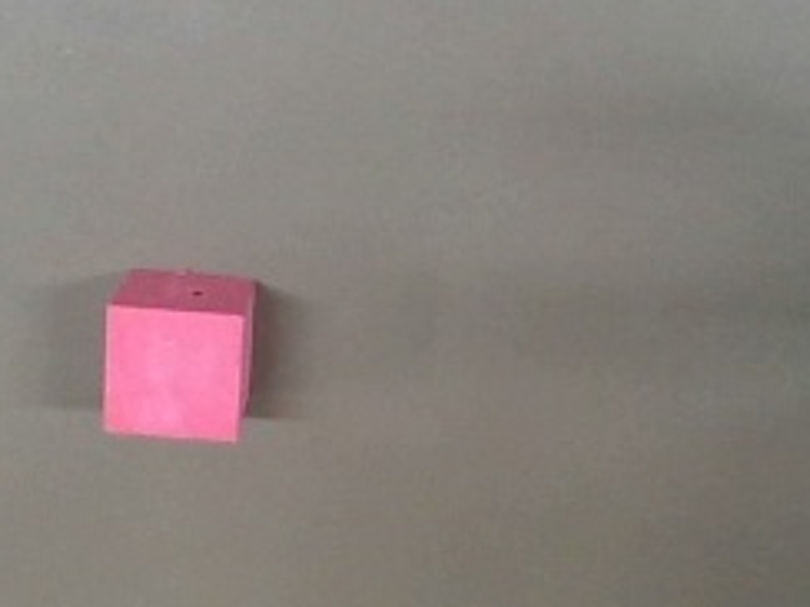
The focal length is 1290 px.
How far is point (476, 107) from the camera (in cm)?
59.7
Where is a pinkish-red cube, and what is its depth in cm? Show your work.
Location: (180, 323)
Endpoints: (172, 434), (183, 272)
Span in the image = sqrt((183 - 172)**2 + (434 - 272)**2) = 162 px
Physical span ~ 7.5 cm
Depth = focal length * physical span / span in the image = 1290 * 7.5 / 162 = 59.7 cm
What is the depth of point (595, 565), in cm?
64.4
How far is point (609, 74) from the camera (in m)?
0.59
